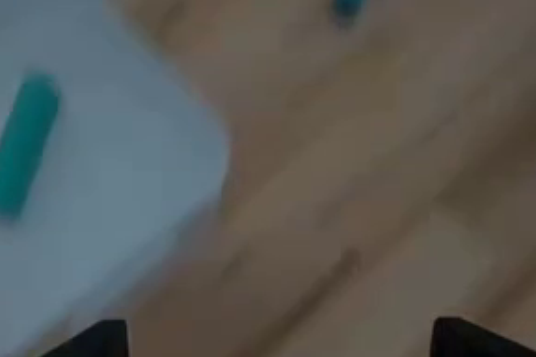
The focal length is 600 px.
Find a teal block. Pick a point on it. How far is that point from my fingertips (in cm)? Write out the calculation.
Where the fingertips would meet: at (281, 348), depth ≈ 11.0 cm
Teal block: at (15, 145), depth ≈ 25.3 cm
Forward = object depth − fingertip depth = 25.3 − 11.0 = 14.3 cm
Right of the fingertips ≈ -9.8 cm
Down from the fingertips ≈ -6.0 cm
Total distance = √(forward² + right² + down²) = √(14.3² + (-9.8)² + (-6.0)²) = 18.3 cm
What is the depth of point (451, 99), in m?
0.335
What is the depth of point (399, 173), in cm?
32.5
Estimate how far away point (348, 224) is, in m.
0.318
